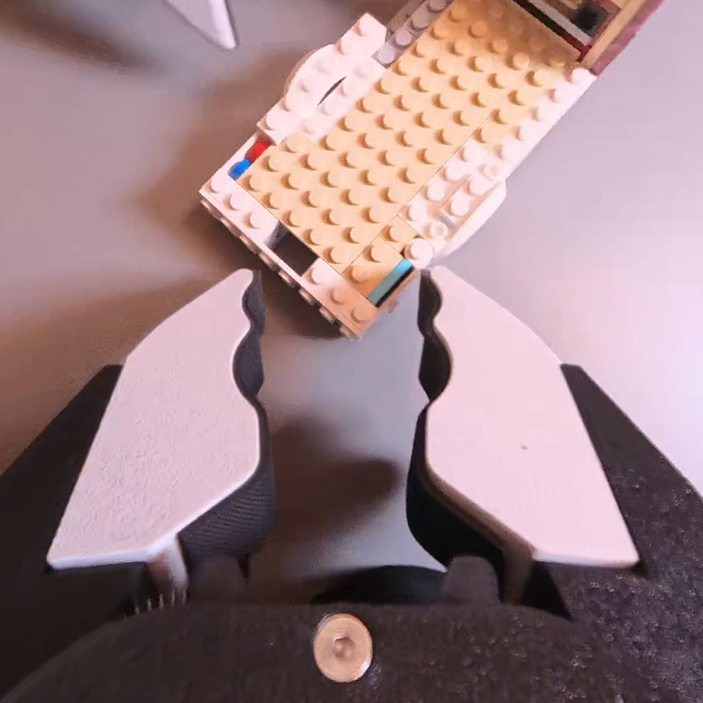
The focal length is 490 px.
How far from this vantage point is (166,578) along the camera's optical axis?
0.218 feet

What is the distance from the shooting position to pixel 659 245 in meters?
0.158

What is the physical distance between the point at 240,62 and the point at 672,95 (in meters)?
0.148

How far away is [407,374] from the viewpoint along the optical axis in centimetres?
15.7

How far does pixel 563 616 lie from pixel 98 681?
50 mm

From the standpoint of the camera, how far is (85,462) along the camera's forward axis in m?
0.075

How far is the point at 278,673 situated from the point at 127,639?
1.6 cm

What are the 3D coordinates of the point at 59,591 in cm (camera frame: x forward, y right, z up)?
(6.1, -3.5, -2.8)

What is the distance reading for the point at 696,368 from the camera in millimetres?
157

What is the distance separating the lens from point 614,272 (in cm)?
15.8

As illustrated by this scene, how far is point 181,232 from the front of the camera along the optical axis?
15.8 cm

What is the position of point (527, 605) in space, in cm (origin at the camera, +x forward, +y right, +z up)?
(7.0, 2.3, -3.3)

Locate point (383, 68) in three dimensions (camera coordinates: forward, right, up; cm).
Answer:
(14.0, 1.0, 8.6)

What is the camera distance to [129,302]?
15.8 cm

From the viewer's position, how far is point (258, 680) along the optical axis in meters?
0.050
